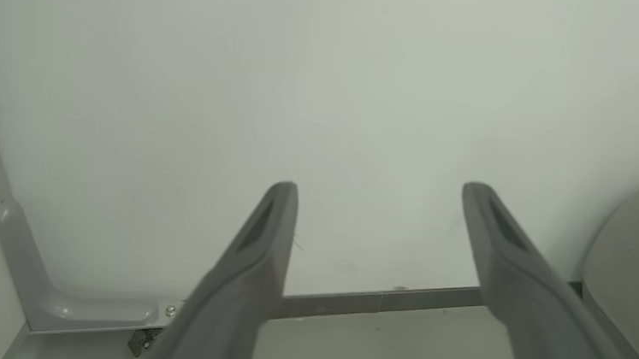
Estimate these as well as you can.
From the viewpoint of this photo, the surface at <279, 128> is 527 mm away.
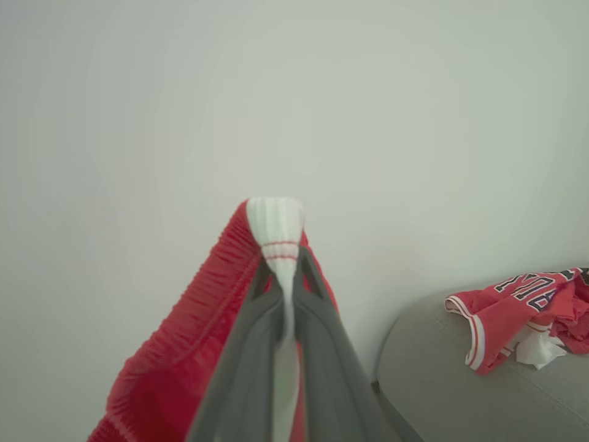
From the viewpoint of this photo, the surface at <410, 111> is 501 mm away.
